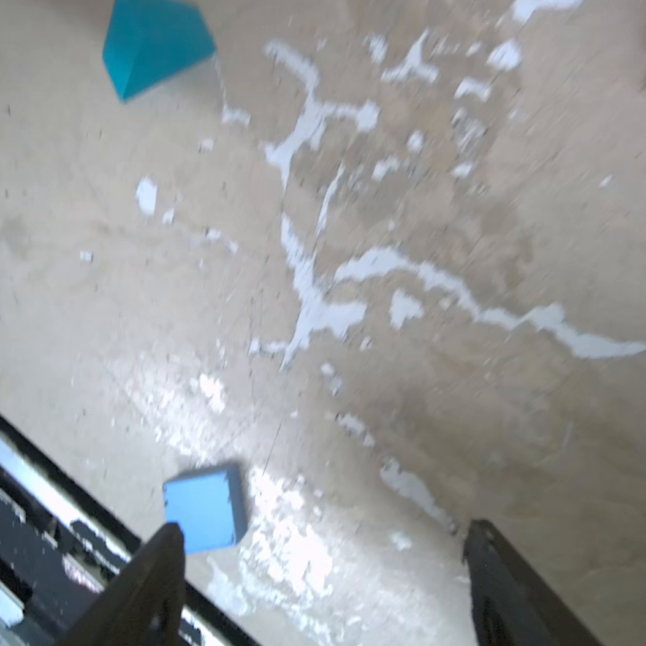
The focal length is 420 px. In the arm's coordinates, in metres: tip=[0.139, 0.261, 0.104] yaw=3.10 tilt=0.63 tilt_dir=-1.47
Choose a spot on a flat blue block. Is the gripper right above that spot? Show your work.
Flat blue block: pixel (206, 516)
Where the gripper would land: (342, 463)
Error right in the picture ≈ -0.058 m
Error up in the picture ≈ -0.018 m
Picture right, in the arm's axes = (cos(yaw), sin(yaw)) = (cos(3.10), sin(3.10)) = (-0.999, 0.042)
Picture up, in the arm's axes = (-sin(yaw), cos(yaw)) = (-0.042, -0.999)
Move = error right × picture right + error up × picture up = -0.058 × (-0.999, 0.042) + (-0.018) × (-0.042, -0.999) = (0.059, 0.016) m
Goal = tip + move = (0.139, 0.261) + (0.059, 0.016) = (0.198, 0.277) m
Length of the move = √(0.059² + 0.016²) = 0.061 m
Lined up (within 0.02 m)? 0.061 ≥ 0.02, so no
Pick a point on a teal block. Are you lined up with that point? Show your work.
Teal block: pixel (154, 41)
Where the gripper would land: (342, 463)
Error right in the picture ≈ -0.086 m
Error up in the picture ≈ 0.185 m
Picture right, in the arm's axes = (cos(yaw), sin(yaw)) = (cos(3.10), sin(3.10)) = (-0.999, 0.042)
Picture up, in the arm's axes = (-sin(yaw), cos(yaw)) = (-0.042, -0.999)
Move = error right × picture right + error up × picture up = -0.086 × (-0.999, 0.042) + 0.185 × (-0.042, -0.999) = (0.078, -0.188) m
Goal = tip + move = (0.139, 0.261) + (0.078, -0.188) = (0.217, 0.073) m
Length of the move = √(0.078² + (-0.188)²) = 0.204 m
Lined up (within 0.02 m)? 0.204 ≥ 0.02, so no
